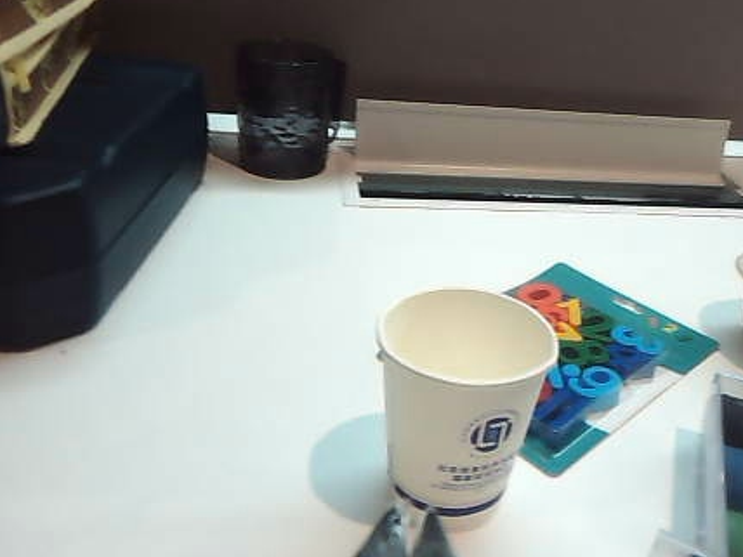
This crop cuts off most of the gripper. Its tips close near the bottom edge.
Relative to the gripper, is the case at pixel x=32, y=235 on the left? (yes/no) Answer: Yes.
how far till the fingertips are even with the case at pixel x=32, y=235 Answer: Approx. 0.271 metres.
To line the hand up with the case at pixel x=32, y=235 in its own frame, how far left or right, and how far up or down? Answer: Left by 0.216 metres and down by 0.112 metres.
